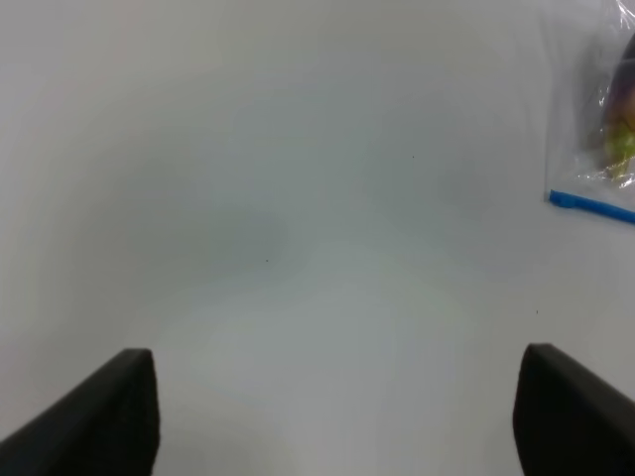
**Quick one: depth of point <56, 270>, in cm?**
Roughly 39.6 cm

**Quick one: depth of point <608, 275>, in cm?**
Roughly 41.7 cm

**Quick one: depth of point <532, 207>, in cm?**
Roughly 44.6 cm

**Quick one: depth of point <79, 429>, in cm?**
Roughly 9.0 cm

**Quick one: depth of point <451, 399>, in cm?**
Roughly 36.1 cm

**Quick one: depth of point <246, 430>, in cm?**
Roughly 34.4 cm

